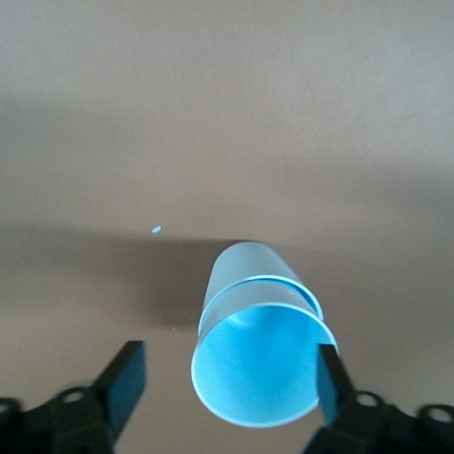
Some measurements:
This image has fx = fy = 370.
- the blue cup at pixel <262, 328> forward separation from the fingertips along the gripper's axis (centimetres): 10.0
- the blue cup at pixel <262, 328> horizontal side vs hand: right
